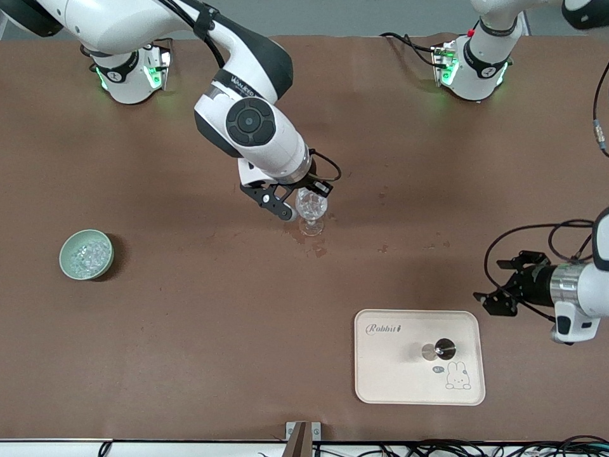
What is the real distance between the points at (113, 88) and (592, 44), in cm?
151.4
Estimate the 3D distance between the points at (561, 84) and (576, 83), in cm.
4.6
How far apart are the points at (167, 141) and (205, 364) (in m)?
0.655
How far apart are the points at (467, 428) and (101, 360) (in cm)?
88.7
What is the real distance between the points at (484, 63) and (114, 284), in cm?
116.2
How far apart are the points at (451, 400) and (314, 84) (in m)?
0.957
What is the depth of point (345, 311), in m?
1.061
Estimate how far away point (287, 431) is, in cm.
95.1
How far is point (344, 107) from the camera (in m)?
1.277
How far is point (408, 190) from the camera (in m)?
1.177
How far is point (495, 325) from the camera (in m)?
1.039
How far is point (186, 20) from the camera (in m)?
0.620
